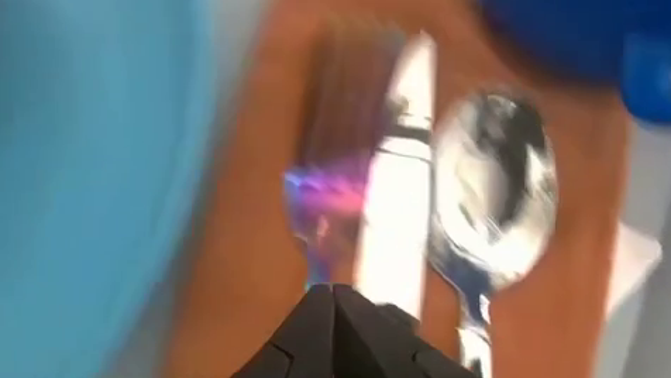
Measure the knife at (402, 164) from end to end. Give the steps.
True span: about 8.2 cm
Endpoints: (386, 302), (417, 35)
Span in the image = sqrt((417 - 386)^2 + (302 - 35)^2) = 269 px
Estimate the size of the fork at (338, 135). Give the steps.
True span: about 7.7 cm
Endpoints: (307, 260), (368, 21)
Span in the image = sqrt((368 - 307)^2 + (260 - 21)^2) = 247 px
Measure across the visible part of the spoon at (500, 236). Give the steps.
True span: about 3.6 cm
Endpoints: (431, 234), (549, 238)
Span in the image = sqrt((549 - 431)^2 + (238 - 234)^2) = 118 px
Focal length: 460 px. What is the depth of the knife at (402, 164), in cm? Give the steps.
Distance from the camera = focal length * true span / span in the image = 460 * 8.2 / 269 = 14.0 cm
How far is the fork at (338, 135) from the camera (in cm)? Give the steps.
Distance from the camera = focal length * true span / span in the image = 460 * 7.7 / 247 = 14.3 cm
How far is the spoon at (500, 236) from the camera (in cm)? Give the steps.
Distance from the camera = focal length * true span / span in the image = 460 * 3.6 / 118 = 14.0 cm
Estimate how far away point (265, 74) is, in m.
0.140
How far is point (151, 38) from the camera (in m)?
0.138
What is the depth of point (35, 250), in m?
0.126
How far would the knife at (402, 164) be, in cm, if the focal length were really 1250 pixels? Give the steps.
Distance from the camera = focal length * true span / span in the image = 1250 * 8.2 / 269 = 38.1 cm
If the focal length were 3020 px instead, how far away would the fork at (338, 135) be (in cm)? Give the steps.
Distance from the camera = focal length * true span / span in the image = 3020 * 7.7 / 247 = 94.1 cm
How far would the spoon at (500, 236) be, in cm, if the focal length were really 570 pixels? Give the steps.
Distance from the camera = focal length * true span / span in the image = 570 * 3.6 / 118 = 17.4 cm
